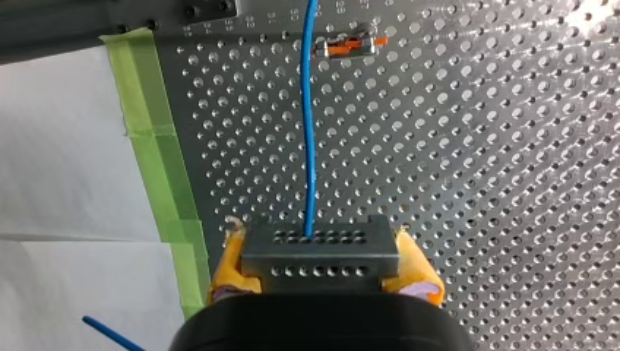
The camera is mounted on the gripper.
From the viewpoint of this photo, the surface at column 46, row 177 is 0.488 meters away.
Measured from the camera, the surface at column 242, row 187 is 0.446 meters away.
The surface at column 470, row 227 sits 0.421 meters from the camera.
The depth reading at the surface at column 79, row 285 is 0.538 meters.
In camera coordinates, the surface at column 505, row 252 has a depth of 0.425 meters.
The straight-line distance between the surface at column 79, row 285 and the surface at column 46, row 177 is 0.140 meters.
